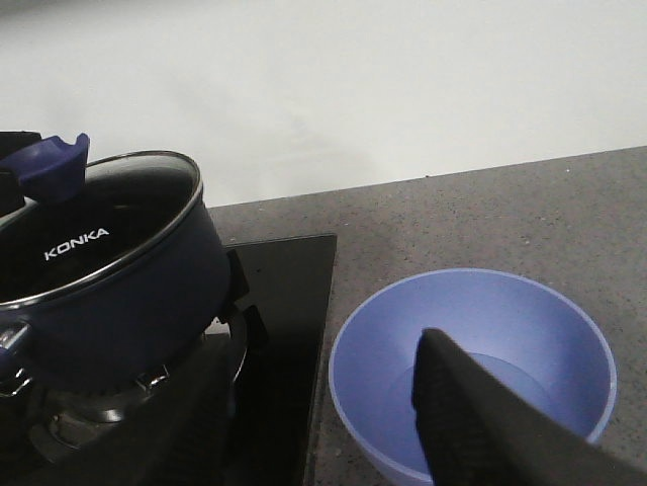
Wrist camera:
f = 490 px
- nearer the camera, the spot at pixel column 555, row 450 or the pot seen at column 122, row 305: spot at pixel column 555, row 450
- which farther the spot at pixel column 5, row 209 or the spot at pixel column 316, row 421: spot at pixel column 316, row 421
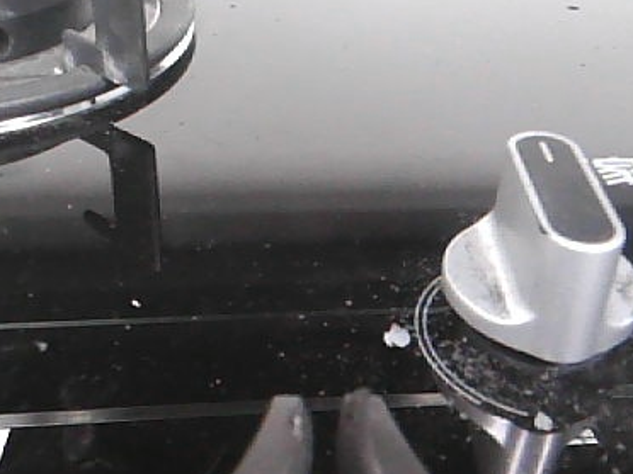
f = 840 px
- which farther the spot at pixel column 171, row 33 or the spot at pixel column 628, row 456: spot at pixel column 171, row 33
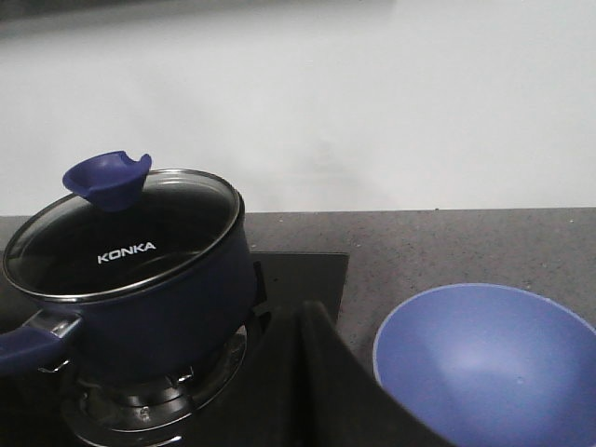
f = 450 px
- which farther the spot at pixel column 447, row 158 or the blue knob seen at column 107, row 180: spot at pixel column 447, row 158
